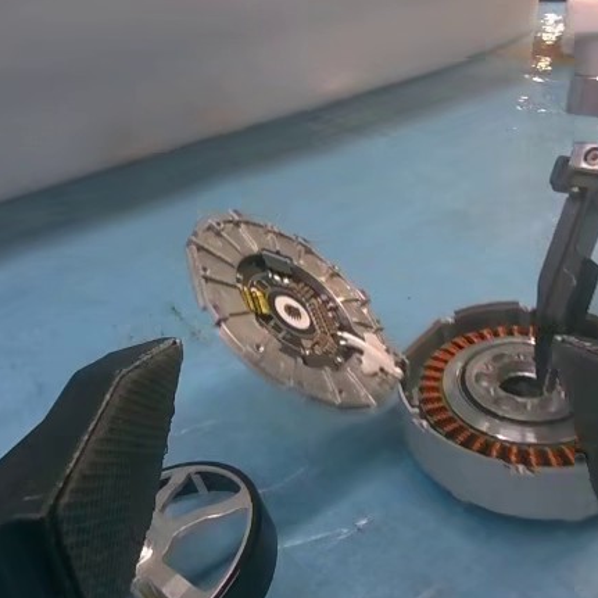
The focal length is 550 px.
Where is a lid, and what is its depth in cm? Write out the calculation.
Location: (303, 326)
Endpoints: (197, 226), (381, 400)
Size in pixels = sqrt((381 - 197)^2 + (400 - 226)^2) = 253 px
Actual size ≈ 9.7 cm
Distance = focal length * actual size / size in pixels = 550 * 9.7 / 253 = 21.1 cm
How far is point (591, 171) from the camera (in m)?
0.17
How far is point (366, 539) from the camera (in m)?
0.19
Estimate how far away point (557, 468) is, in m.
0.18
